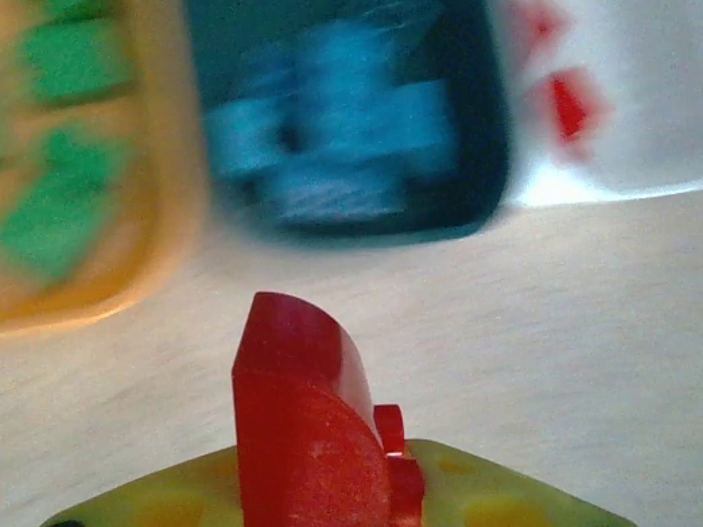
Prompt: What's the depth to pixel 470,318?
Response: 12.3 inches.

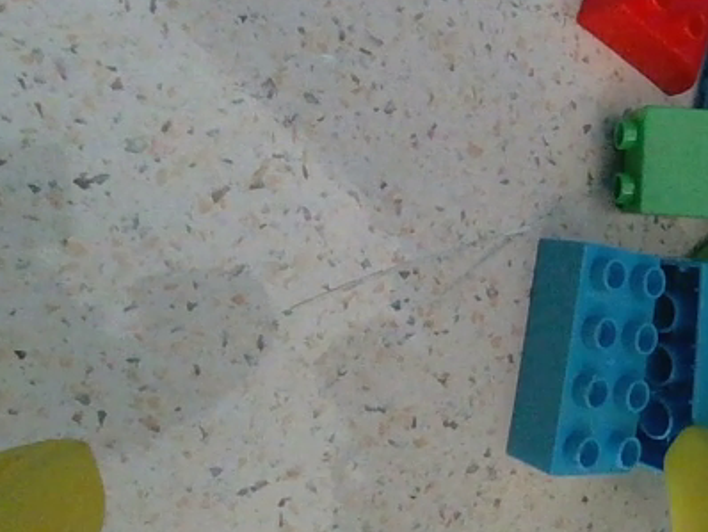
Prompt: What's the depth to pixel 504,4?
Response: 7.3 inches.

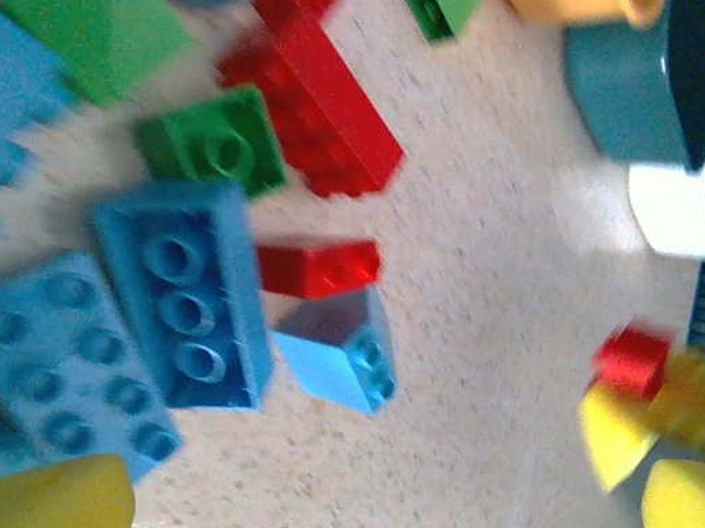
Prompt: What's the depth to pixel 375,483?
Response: 9.8 inches.

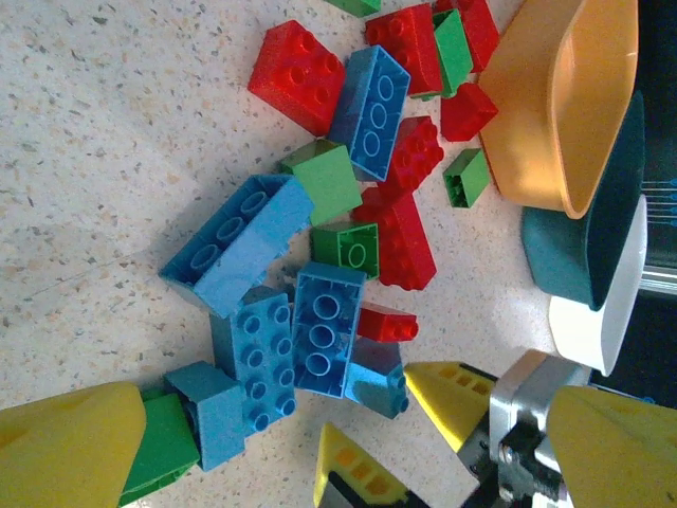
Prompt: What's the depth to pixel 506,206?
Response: 15.8 inches.

